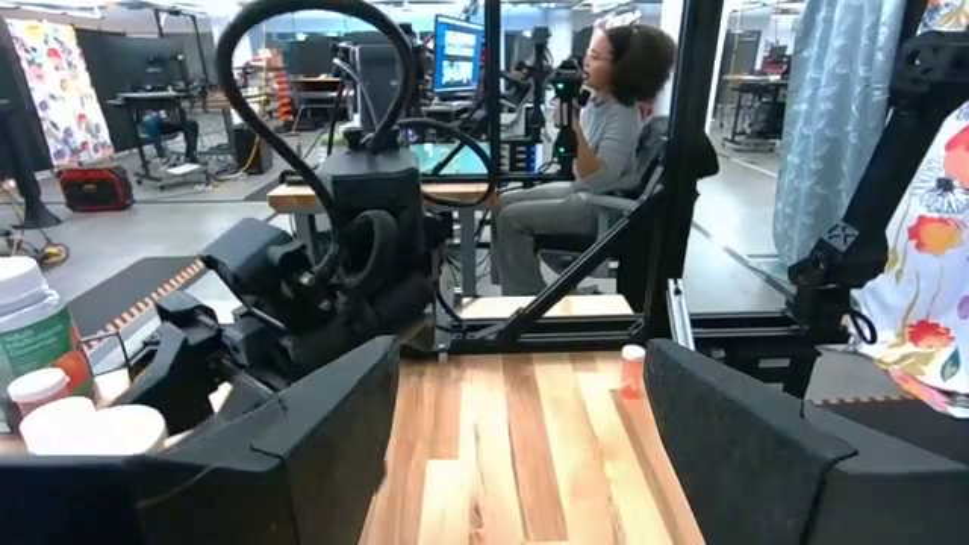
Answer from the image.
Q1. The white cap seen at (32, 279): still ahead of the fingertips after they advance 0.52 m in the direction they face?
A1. No

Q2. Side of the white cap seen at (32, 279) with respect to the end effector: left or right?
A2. That's left.

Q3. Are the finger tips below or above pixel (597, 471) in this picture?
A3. The finger tips appear above pixel (597, 471) in the picture.

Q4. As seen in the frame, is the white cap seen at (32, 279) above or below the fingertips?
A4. The white cap seen at (32, 279) appears above the fingertips in the frame.

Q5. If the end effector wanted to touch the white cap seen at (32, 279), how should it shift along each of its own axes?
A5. Shift 0.325 m left, 0.061 m down and 0.216 m forward.

